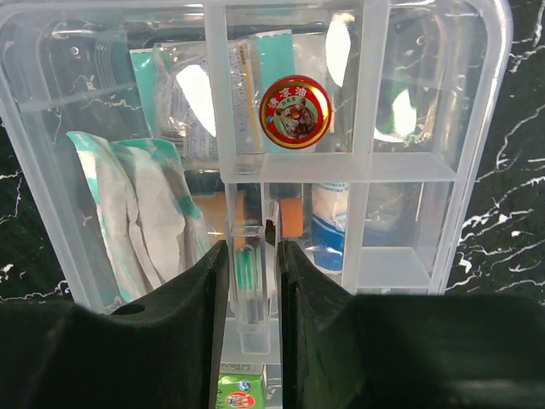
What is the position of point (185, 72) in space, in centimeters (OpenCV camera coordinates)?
(-5.7, -8.7, 21.5)

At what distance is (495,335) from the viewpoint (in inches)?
1.25

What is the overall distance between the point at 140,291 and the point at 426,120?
223mm

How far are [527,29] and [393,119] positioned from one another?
0.329ft

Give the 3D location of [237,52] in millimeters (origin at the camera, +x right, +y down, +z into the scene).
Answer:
(-19, -84, 180)

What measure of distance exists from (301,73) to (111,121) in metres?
0.141

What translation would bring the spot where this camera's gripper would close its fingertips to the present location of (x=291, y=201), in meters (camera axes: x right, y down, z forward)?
(0.022, -0.021, 0.097)

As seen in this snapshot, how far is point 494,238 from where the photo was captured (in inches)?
11.27

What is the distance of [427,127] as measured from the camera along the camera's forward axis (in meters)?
0.249

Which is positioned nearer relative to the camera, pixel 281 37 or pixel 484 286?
pixel 281 37

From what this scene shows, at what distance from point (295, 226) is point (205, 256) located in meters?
0.134

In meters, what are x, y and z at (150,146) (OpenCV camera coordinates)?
(-0.052, -0.026, 0.143)

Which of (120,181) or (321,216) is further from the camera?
(321,216)

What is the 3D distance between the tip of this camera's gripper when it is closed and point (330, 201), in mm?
100

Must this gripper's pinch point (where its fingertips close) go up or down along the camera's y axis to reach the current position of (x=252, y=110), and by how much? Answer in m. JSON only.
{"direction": "up", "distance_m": 0.073}

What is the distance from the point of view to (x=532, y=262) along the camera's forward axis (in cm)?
29.7

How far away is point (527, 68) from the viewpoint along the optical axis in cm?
23.1

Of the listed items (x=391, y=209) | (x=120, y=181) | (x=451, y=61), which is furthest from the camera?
(x=391, y=209)

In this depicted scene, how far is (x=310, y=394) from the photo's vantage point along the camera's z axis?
0.226ft

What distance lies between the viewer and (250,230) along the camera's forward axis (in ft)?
0.470

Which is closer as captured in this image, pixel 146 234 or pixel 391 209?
pixel 146 234

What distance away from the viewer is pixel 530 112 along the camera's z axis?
0.243 m

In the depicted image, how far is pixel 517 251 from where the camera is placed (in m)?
0.292

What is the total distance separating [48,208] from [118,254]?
4.2 centimetres

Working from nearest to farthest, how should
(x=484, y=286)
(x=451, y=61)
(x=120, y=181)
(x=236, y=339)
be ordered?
(x=120, y=181)
(x=236, y=339)
(x=451, y=61)
(x=484, y=286)

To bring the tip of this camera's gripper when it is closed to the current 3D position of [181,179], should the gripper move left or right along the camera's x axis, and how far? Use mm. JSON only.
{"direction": "left", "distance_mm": 32}

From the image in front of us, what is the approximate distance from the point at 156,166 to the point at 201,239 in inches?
1.54
